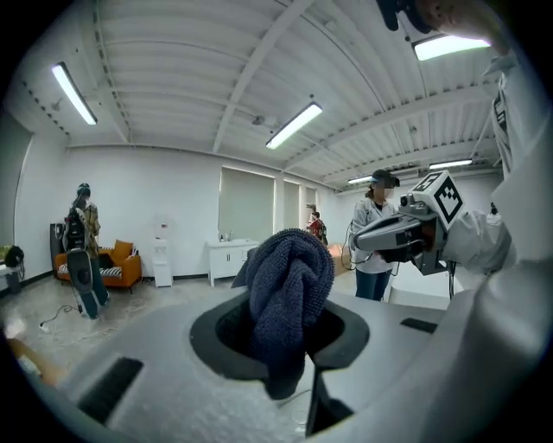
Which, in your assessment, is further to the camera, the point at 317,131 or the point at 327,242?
the point at 327,242

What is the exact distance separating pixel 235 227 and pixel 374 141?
3.578 m

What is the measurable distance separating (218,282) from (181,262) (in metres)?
0.853

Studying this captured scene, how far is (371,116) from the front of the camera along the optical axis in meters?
1.455

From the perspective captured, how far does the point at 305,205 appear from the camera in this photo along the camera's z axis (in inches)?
164.79

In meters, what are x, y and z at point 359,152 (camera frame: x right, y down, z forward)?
(1.980, -1.619, 2.578)

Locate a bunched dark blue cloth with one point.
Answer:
(289, 281)

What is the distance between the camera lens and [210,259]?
2.109 meters

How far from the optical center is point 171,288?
1.757 metres

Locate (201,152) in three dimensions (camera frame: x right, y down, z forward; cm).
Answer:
(-164.4, -152.2, 249.0)

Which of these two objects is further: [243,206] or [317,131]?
[243,206]

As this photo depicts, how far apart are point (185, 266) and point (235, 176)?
2.285 meters

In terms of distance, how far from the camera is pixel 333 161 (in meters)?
3.112

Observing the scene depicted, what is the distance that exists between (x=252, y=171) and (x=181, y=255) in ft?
8.348

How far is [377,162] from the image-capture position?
2.774 meters

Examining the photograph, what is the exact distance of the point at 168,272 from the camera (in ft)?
5.977

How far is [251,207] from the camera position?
10.513ft

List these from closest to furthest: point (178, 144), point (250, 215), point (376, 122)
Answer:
point (376, 122) → point (178, 144) → point (250, 215)
